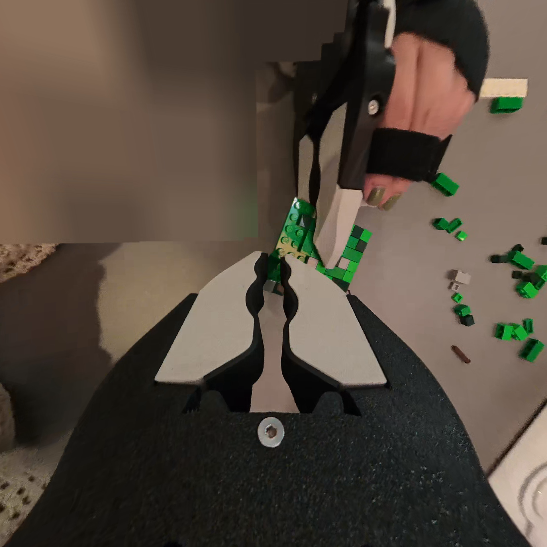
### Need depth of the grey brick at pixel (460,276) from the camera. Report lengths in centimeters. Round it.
23 centimeters

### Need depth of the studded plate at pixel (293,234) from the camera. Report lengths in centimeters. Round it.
15 centimeters

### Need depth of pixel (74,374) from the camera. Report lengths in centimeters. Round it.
22 centimeters

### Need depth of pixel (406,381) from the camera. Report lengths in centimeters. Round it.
6 centimeters

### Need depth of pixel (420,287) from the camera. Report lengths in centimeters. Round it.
24 centimeters

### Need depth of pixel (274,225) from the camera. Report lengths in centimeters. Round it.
22 centimeters

